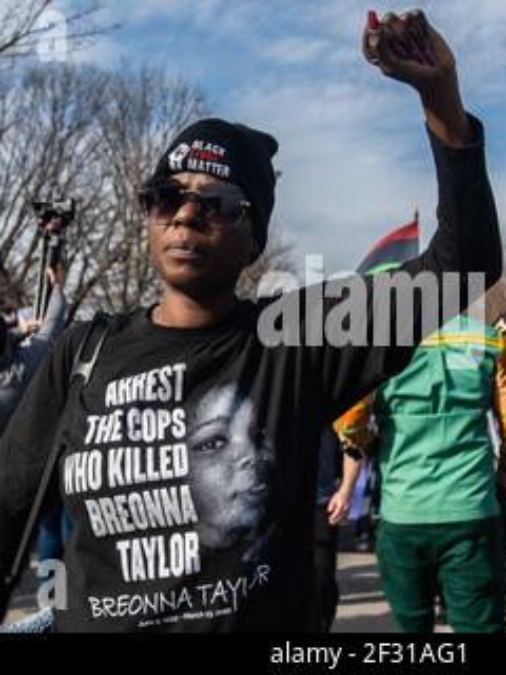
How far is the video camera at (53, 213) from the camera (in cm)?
442.2
